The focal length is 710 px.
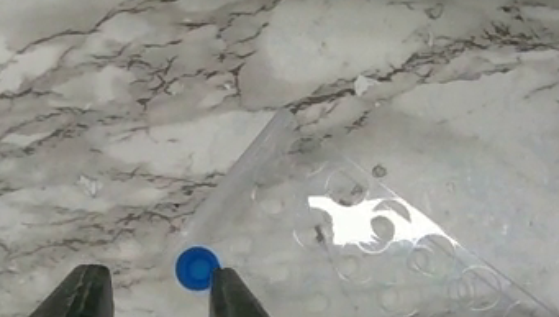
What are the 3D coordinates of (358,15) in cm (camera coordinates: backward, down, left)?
(-31.3, -6.0, -3.2)

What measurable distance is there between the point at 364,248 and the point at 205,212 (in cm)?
6.6

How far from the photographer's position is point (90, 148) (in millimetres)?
301

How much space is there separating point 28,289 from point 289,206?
115 millimetres

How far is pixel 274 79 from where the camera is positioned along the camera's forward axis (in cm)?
30.7

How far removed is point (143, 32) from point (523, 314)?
0.638 feet

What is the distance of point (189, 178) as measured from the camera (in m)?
0.298

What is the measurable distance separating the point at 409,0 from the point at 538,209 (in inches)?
3.96

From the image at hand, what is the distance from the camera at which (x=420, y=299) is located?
0.941ft

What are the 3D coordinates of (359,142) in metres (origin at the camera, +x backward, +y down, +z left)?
(-0.301, -0.006, -0.032)

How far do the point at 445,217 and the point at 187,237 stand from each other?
0.341ft

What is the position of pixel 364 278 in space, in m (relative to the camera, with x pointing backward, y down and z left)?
(-0.289, 0.048, -0.033)

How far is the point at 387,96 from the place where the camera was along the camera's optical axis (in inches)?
12.01

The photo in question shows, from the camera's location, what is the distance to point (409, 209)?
0.295 meters

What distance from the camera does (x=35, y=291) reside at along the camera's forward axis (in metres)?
0.288

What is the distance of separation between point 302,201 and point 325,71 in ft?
0.185

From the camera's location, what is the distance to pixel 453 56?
1.012ft

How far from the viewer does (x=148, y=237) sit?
29.3 cm
